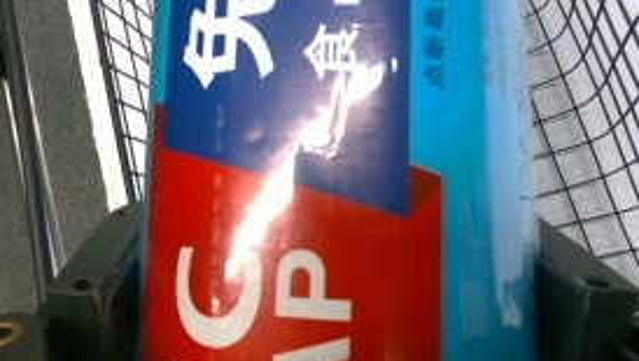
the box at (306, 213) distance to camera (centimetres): 5.9
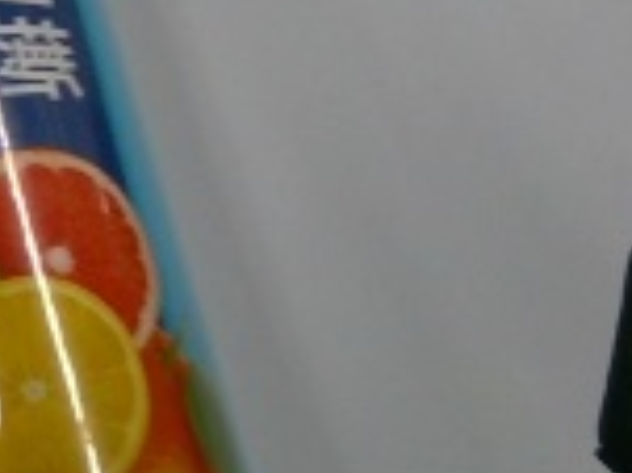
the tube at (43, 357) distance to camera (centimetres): 12.4
